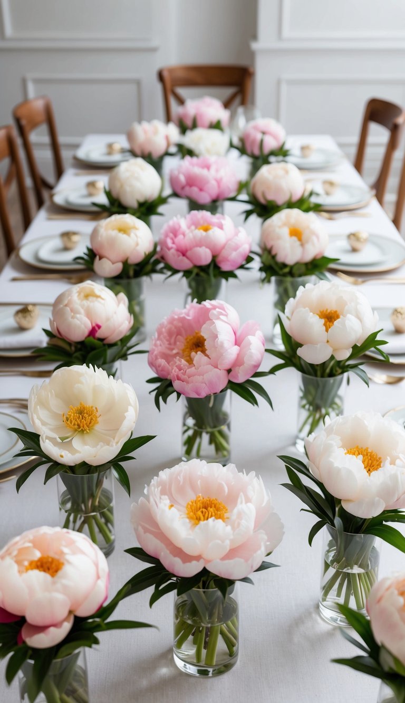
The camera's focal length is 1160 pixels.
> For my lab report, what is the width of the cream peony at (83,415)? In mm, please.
140 mm
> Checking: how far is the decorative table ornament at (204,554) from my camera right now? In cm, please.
142.6 cm
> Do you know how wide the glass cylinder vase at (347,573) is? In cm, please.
7.9 cm
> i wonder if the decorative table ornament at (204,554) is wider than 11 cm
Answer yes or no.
Yes
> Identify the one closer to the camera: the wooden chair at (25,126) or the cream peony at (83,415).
The cream peony
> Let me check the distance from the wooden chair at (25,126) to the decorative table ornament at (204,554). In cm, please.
284.3 cm
